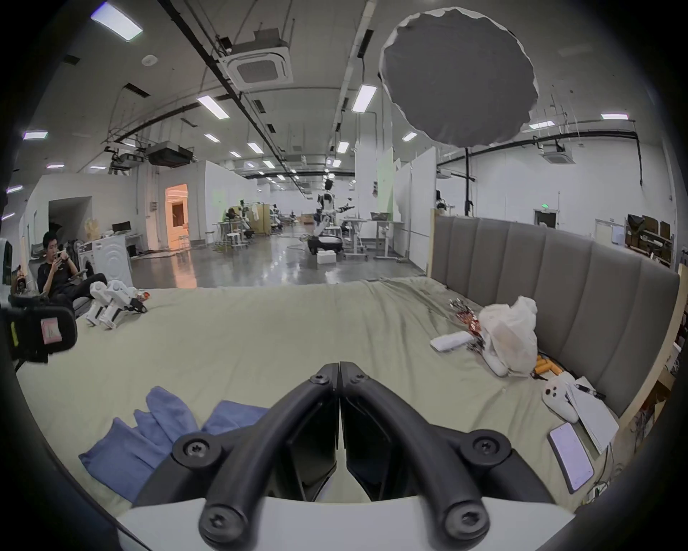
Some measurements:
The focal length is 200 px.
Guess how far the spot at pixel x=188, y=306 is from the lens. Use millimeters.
Around 690 mm
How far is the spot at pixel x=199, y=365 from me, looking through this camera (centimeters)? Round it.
Around 39 cm
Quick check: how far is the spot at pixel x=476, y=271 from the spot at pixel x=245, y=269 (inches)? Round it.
Around 131 in
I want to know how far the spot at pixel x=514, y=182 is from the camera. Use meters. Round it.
Around 4.69 m
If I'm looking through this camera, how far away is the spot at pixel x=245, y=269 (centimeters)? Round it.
Around 321 cm
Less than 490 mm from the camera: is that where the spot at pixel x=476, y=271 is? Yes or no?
No
